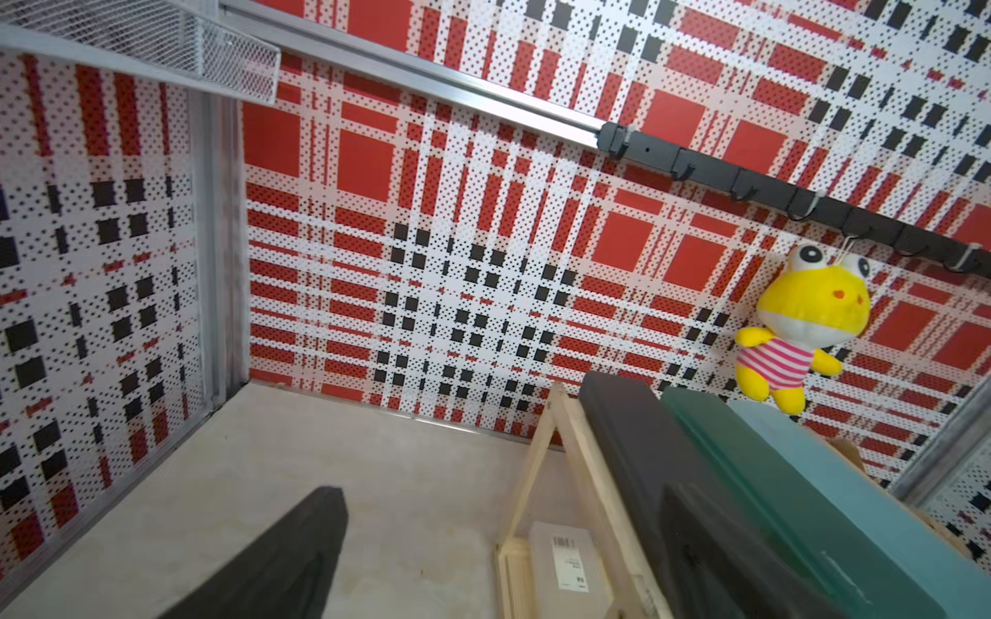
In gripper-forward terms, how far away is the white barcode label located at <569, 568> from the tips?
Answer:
148 mm
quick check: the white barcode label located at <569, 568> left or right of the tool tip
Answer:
Right
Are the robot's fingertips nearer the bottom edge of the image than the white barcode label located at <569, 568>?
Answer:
No
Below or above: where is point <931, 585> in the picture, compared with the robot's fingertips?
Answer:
Below
